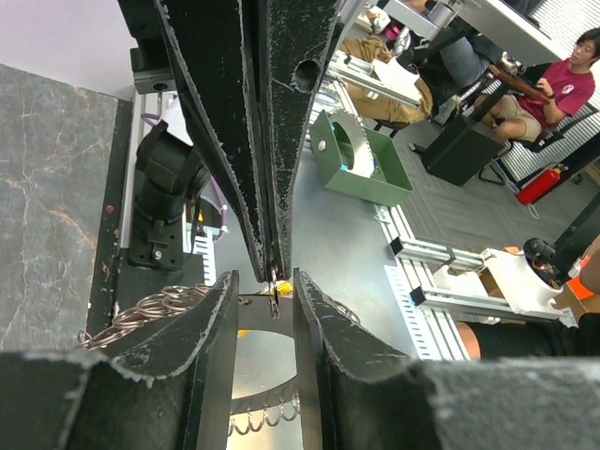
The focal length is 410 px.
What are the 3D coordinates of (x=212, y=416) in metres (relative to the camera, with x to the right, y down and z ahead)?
(-0.017, 0.037, 0.076)

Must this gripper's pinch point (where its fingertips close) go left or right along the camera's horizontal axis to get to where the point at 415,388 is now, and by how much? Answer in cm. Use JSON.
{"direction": "right", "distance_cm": 2.3}

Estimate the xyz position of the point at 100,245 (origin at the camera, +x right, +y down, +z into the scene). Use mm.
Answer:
(-252, 26, 494)

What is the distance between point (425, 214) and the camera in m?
2.778

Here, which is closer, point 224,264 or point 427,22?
point 224,264

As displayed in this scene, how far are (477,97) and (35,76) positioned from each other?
3764mm

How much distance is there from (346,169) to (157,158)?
493 mm

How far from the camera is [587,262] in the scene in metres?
0.903

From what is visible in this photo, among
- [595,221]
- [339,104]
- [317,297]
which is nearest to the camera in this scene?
[317,297]

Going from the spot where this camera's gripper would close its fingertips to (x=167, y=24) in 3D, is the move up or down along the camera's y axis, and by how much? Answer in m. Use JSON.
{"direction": "up", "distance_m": 0.068}

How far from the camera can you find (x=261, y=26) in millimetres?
105

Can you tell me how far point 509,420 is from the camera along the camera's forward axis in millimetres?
31

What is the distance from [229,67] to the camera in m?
0.109

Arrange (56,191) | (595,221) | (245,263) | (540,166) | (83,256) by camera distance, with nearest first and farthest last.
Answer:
(83,256), (56,191), (245,263), (595,221), (540,166)

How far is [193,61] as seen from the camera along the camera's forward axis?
4.14 inches

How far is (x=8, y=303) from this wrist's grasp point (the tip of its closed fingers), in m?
0.385

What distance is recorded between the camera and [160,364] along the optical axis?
66mm

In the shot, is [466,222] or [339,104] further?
[466,222]

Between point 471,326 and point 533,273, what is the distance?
16.8 cm

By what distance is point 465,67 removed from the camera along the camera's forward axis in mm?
1463

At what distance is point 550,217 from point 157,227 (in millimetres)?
4286

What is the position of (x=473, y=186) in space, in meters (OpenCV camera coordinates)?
(1.477, -0.333, 3.569)

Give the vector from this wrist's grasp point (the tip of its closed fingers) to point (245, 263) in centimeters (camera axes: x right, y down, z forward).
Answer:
(-6.9, 3.8, 44.6)

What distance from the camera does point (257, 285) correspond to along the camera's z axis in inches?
22.94

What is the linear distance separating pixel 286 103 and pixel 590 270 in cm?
99.1

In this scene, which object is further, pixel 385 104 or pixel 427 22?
pixel 385 104

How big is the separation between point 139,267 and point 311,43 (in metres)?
0.452
